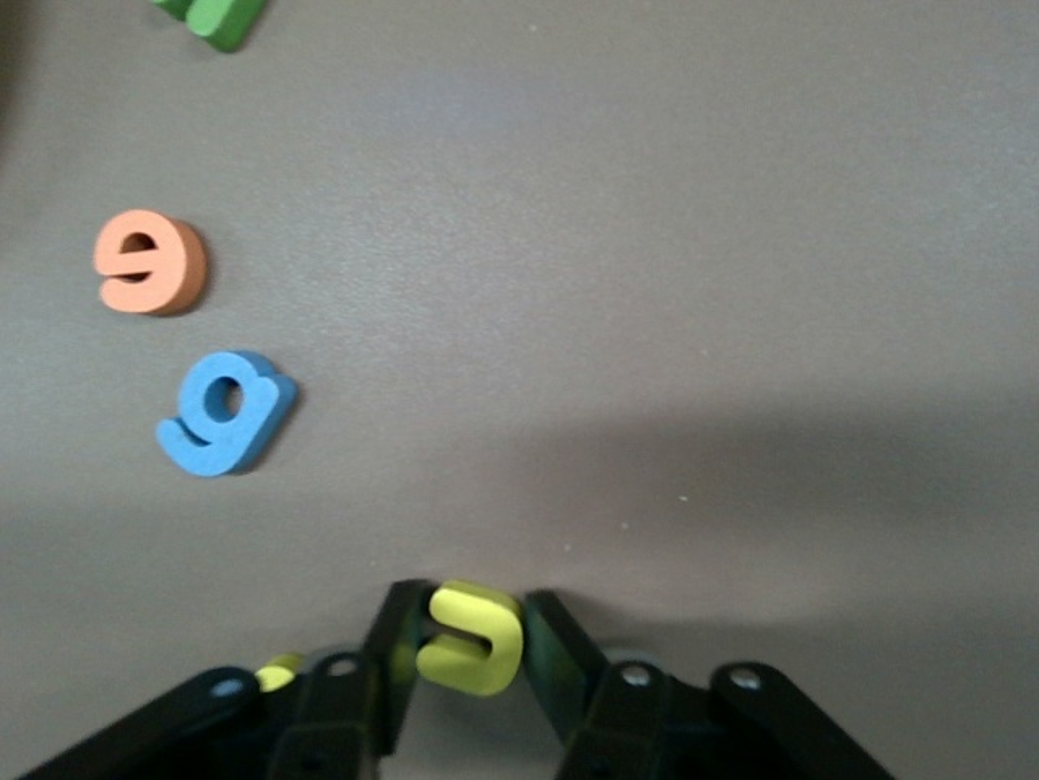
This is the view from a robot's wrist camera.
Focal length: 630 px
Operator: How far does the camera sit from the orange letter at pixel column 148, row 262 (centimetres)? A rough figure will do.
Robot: 16 centimetres
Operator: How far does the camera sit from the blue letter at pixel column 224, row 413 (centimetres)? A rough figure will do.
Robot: 16 centimetres
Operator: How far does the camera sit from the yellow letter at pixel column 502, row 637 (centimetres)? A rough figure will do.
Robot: 15 centimetres
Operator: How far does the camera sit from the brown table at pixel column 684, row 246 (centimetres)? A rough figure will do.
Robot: 15 centimetres
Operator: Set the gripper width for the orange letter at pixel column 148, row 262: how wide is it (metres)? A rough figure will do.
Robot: 0.03 metres
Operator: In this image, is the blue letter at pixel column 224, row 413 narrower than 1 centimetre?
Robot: no
